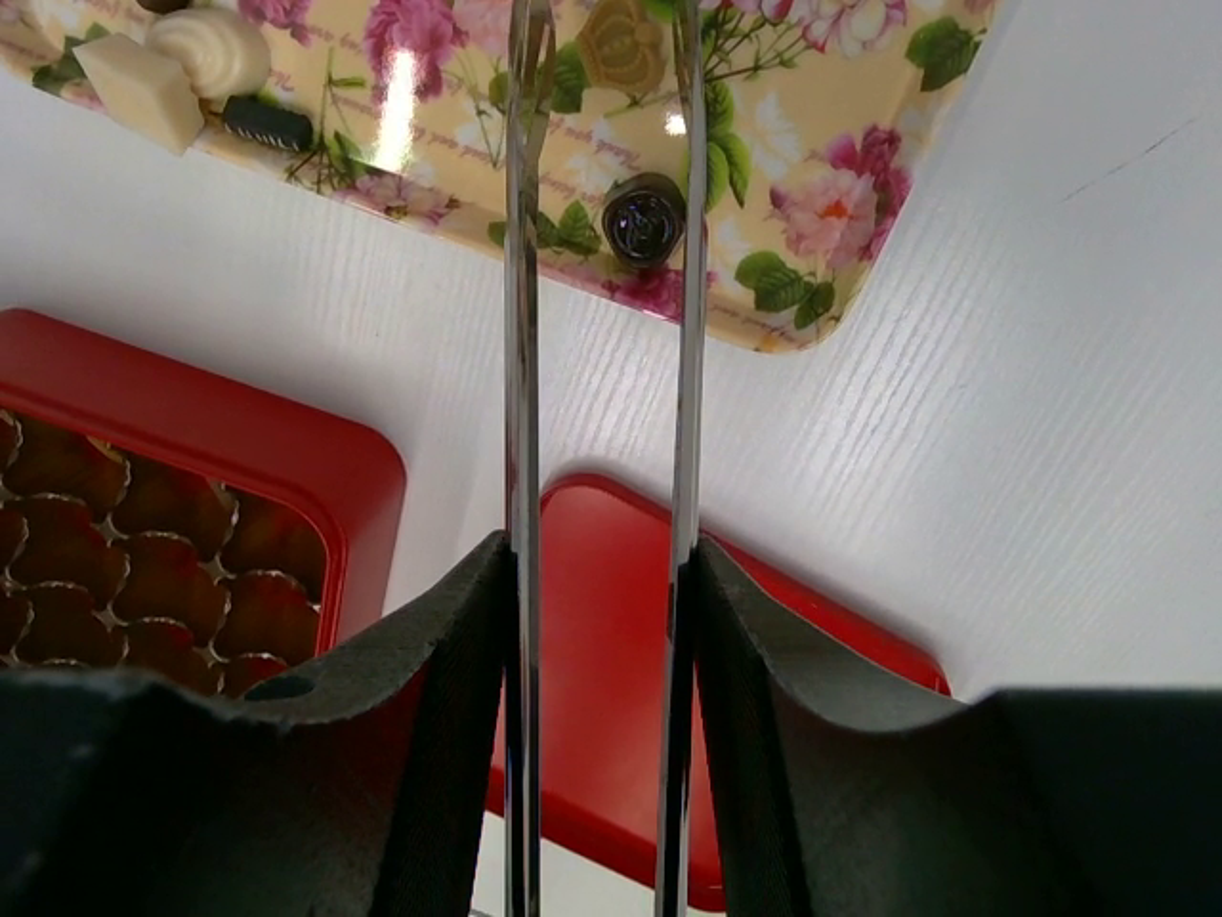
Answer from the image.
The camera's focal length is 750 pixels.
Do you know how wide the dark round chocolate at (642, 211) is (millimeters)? 25 millimeters
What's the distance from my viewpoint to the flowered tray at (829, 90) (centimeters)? 21.8 centimeters
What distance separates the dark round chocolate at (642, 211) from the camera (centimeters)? 22.6 centimeters
